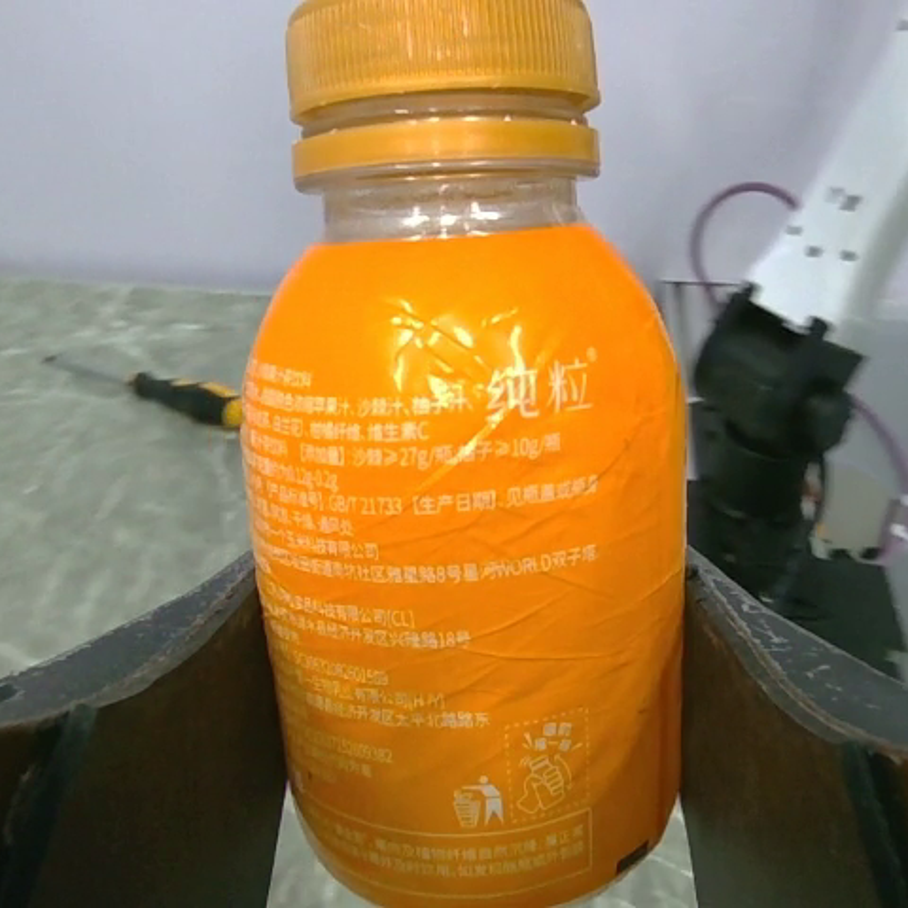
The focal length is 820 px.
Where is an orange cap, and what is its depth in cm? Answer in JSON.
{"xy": [371, 48], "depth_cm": 9.0}
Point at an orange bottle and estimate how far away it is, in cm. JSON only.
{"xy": [466, 436], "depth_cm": 9.0}
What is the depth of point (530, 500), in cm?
9.3
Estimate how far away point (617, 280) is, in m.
0.10
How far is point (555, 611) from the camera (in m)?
0.10
